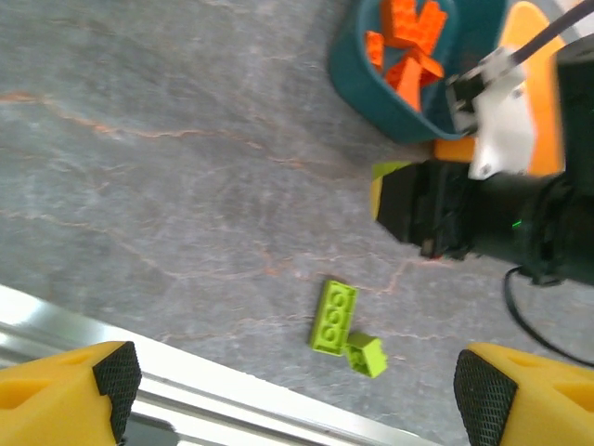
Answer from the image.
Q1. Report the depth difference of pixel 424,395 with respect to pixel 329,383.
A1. 59 mm.

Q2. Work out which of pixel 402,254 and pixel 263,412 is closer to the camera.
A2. Pixel 263,412.

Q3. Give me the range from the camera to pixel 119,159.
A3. 266 mm.

